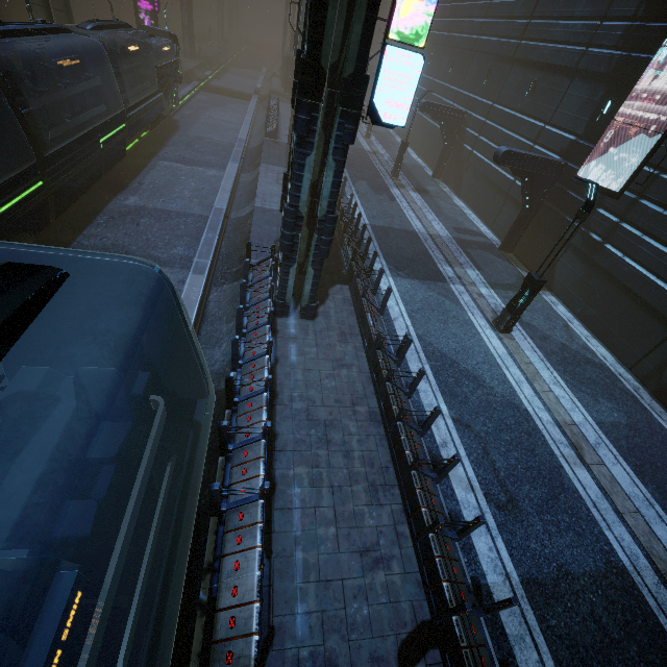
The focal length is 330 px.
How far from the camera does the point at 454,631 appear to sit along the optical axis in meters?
5.32

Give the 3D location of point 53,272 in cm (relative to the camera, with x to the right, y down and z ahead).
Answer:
(-260, -57, 310)

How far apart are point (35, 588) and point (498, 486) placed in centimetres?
859

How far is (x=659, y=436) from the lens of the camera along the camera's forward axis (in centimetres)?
1065

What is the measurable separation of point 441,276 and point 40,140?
648 inches

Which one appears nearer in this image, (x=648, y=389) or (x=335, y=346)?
(x=335, y=346)

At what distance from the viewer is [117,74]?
54.2ft

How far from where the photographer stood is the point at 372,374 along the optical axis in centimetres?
981

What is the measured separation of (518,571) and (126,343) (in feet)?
27.7

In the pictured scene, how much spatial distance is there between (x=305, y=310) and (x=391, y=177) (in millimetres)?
19189

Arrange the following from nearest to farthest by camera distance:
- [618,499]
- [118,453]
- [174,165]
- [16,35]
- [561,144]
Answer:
[118,453]
[618,499]
[16,35]
[561,144]
[174,165]

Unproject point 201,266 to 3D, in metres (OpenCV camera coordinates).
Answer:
(-5.05, -2.57, 12.77)

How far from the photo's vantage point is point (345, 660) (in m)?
5.31

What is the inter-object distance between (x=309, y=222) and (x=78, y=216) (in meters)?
11.0

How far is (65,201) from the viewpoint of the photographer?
511 inches

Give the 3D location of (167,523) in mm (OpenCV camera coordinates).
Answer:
(-2445, 2798, 4906)

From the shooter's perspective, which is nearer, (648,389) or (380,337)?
(380,337)

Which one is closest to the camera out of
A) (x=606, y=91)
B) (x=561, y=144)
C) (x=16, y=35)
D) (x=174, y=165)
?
(x=16, y=35)

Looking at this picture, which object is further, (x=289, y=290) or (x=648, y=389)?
(x=648, y=389)

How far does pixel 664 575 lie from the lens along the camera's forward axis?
7363 mm

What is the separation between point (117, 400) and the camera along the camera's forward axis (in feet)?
11.5

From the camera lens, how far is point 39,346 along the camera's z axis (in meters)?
4.52

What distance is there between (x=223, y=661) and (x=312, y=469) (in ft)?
11.0
